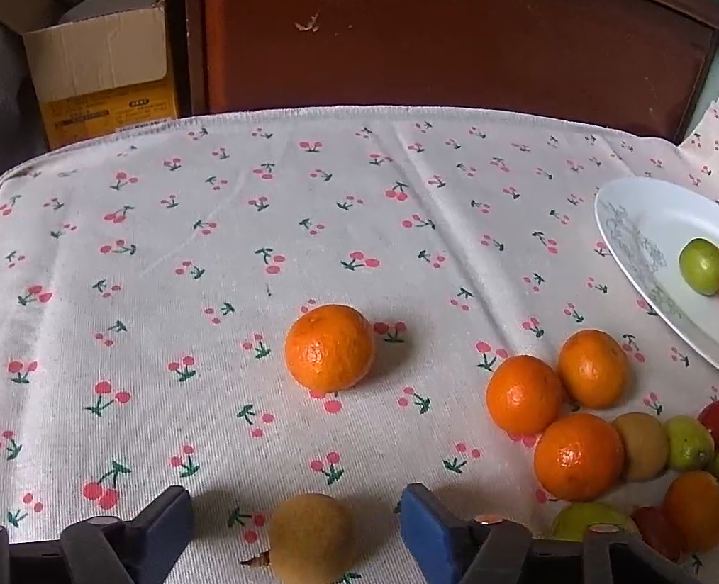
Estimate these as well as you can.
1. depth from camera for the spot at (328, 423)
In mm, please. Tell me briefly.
Seen from the camera, the spot at (328, 423) lies at a depth of 184 millimeters.
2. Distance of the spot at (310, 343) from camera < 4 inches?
no
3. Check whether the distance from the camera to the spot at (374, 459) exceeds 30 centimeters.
no
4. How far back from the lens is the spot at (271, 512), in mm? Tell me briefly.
The spot at (271, 512) is at a depth of 155 millimeters.
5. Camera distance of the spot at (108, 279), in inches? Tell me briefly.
Seen from the camera, the spot at (108, 279) lies at a depth of 8.7 inches.
